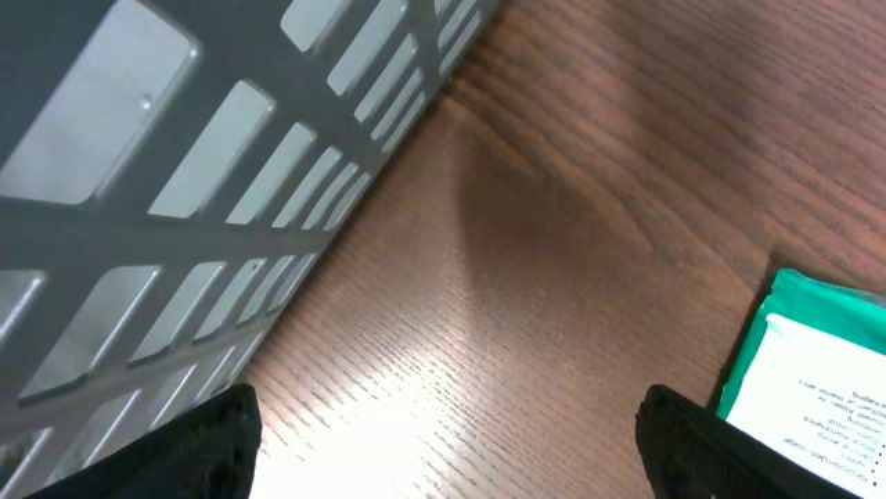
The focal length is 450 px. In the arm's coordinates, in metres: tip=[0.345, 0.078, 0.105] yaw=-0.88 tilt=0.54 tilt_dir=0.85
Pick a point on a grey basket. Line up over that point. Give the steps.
Grey basket: pixel (133, 88)
Where the gripper would land: (467, 342)
Error right in the picture ~ -0.169 m
Error up in the picture ~ 0.123 m
Picture right, in the arm's axes = (cos(yaw), sin(yaw)) = (cos(-0.88), sin(-0.88)) = (0.637, -0.771)
Picture up, in the arm's axes = (-sin(yaw), cos(yaw)) = (0.771, 0.637)
Move = error right * picture right + error up * picture up = -0.169 * (0.637, -0.771) + 0.123 * (0.771, 0.637) = (-0.013, 0.209) m
Goal = tip + move = (0.345, 0.078) + (-0.013, 0.209) = (0.332, 0.287) m
Length of the move = sqrt((-0.013)**2 + 0.209**2) = 0.209 m
Lined up before the move (within 0.02 m)? 0.209 >= 0.02, so no
